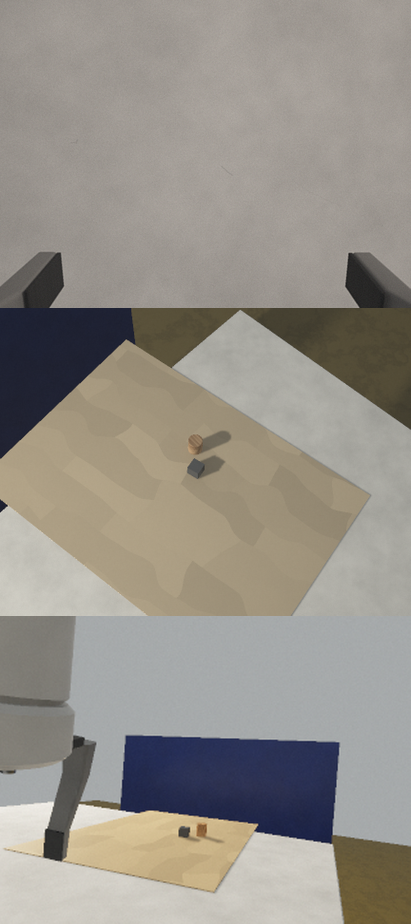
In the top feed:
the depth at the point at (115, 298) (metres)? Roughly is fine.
Around 0.20m.
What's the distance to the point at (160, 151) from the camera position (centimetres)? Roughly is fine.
20cm.
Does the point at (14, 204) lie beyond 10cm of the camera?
yes
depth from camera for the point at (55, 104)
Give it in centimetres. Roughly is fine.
Estimated at 18cm.
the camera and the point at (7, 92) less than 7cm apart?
no
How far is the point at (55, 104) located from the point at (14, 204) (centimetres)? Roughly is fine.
They're about 6cm apart.
